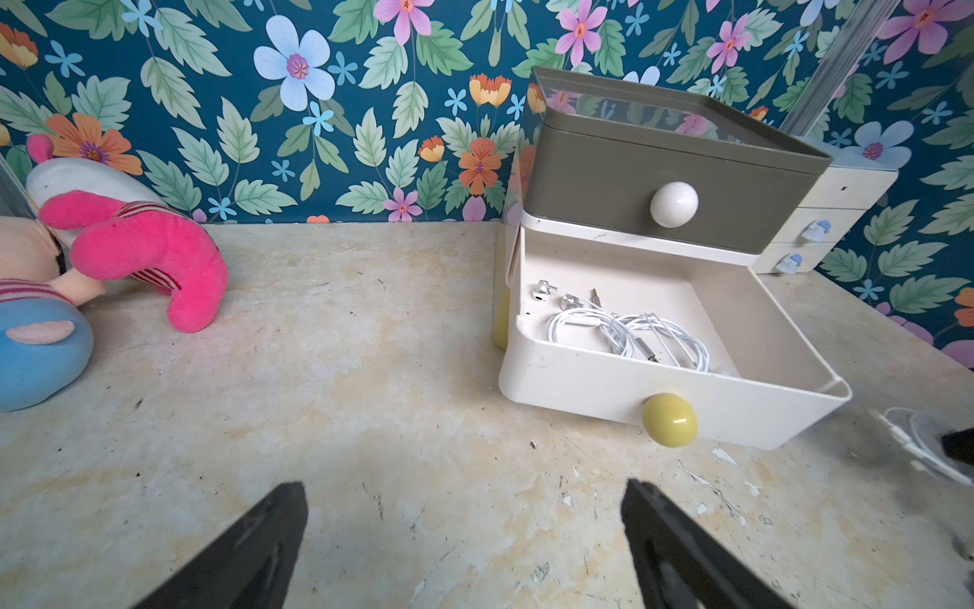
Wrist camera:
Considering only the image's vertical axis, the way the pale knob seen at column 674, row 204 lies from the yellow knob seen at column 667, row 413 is up.
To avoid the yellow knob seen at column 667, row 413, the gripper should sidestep left.
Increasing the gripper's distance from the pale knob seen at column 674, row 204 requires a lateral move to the left.
